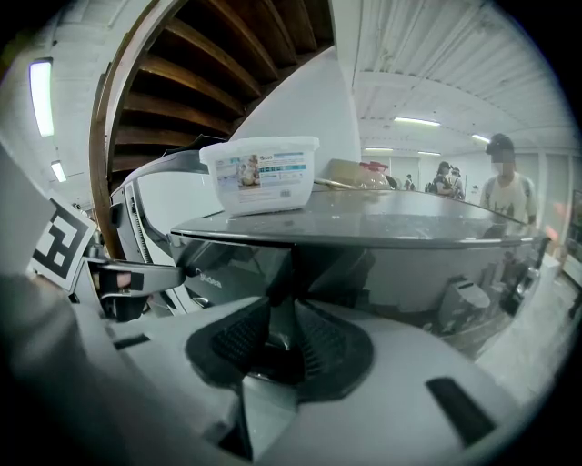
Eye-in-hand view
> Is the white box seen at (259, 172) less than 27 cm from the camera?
Yes
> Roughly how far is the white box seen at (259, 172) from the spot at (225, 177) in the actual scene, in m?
Around 0.047 m.
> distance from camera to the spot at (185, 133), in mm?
970 mm from the camera.
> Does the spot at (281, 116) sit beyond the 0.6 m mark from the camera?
Yes
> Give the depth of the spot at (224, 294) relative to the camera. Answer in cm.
The camera is 12.8 cm from the spot at (224, 294).
